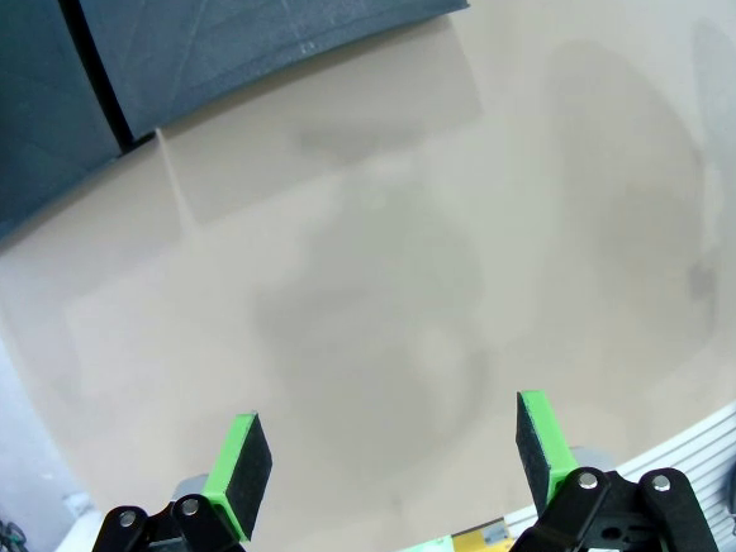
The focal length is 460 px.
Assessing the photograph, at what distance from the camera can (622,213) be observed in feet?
1.044

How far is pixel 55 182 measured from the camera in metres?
0.251

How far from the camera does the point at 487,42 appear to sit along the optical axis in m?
0.294

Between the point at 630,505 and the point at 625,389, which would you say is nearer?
the point at 630,505

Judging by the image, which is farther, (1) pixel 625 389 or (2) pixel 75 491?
(2) pixel 75 491

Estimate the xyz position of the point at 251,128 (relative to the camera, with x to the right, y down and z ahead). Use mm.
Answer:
(-83, -104, 308)

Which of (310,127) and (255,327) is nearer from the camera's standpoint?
(310,127)

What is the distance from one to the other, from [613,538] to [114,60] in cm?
31.7

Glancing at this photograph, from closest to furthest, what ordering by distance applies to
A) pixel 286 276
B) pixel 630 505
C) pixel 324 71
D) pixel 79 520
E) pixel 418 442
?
pixel 630 505
pixel 324 71
pixel 286 276
pixel 418 442
pixel 79 520

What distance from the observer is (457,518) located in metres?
0.372

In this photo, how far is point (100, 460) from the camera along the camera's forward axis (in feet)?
1.190

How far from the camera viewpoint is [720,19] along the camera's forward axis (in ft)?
0.918

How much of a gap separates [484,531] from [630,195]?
427 mm

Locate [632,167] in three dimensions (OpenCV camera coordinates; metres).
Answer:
(0.206, -0.086, 0.311)

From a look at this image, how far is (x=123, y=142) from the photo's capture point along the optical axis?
25.3cm

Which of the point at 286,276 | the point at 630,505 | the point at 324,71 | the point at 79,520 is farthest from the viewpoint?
the point at 79,520

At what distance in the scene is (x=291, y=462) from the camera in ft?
1.180

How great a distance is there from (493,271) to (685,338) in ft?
0.658

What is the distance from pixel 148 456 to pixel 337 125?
32.3 cm

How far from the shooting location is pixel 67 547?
1191 mm

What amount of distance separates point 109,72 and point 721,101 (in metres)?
0.470

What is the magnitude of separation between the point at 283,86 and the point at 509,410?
0.994 feet

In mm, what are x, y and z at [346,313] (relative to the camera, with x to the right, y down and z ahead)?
(-16, 27, 334)
